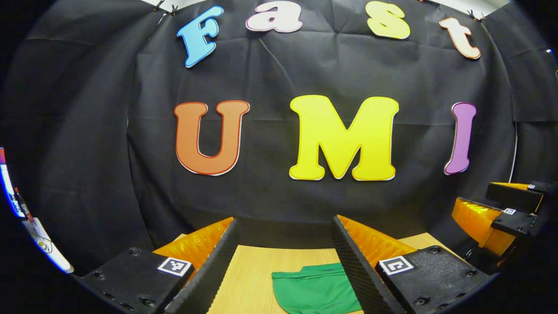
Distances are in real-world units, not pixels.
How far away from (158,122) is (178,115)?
108 millimetres

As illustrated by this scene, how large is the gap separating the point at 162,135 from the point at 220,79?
299mm

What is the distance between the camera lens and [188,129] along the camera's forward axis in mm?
495

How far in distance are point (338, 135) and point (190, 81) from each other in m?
0.52

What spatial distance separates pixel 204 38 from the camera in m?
0.46

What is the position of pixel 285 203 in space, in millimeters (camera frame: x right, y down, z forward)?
(16, 150, 478)

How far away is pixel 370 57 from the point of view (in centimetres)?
41.4

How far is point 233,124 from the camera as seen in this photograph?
1.571 feet

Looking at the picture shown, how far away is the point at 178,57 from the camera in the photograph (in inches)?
18.65

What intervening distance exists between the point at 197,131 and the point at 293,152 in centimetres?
30.4

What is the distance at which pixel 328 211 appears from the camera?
1.551 ft

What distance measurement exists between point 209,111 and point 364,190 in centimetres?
53.9

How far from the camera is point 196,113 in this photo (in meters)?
0.49

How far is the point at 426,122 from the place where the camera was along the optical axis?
1.319 feet

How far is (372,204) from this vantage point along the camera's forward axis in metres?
0.46

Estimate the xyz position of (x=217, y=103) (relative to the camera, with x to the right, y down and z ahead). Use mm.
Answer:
(-191, -183, 485)

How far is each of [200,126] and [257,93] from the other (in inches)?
8.24

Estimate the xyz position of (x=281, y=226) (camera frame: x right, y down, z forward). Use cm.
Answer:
(0.7, 24.5, 50.1)
